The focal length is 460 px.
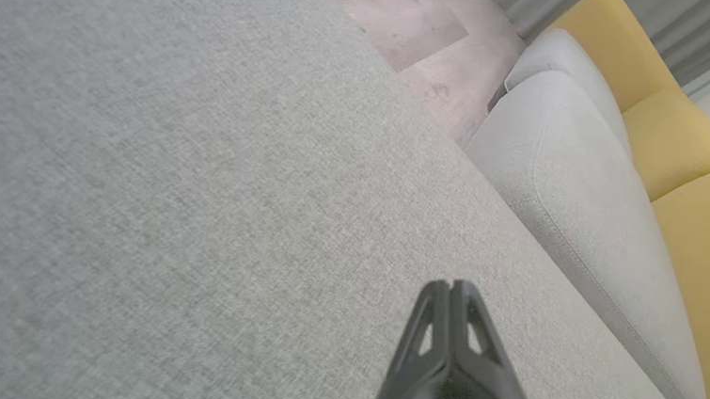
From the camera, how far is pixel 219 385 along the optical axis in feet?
0.46

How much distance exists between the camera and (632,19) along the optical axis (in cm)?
250.7

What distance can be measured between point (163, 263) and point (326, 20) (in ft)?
0.81

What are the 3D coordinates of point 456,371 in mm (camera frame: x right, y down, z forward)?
(17, 29, 73)

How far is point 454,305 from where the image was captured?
89 mm

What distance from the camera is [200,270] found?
0.517 feet

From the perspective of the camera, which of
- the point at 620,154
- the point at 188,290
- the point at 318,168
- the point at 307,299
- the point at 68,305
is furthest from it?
the point at 620,154

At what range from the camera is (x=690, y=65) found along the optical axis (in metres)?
2.97

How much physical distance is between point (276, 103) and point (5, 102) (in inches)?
4.13

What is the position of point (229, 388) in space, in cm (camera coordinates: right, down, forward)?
(-3.7, 5.7, 14.1)

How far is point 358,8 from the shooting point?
142.0cm

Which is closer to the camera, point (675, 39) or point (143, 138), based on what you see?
point (143, 138)

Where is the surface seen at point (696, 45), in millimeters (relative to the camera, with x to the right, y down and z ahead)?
(2341, -1095, 2910)

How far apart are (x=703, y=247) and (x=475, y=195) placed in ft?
3.65

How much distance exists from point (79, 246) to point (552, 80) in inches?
54.15

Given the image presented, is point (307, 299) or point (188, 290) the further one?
point (307, 299)

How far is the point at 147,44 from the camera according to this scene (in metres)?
0.20

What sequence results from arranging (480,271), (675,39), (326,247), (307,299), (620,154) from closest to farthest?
(307,299), (326,247), (480,271), (620,154), (675,39)

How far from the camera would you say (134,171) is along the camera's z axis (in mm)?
166

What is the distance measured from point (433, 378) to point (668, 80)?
2.96m

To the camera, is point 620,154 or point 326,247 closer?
point 326,247

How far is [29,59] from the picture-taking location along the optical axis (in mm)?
168

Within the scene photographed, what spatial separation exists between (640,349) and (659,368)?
0.05 meters
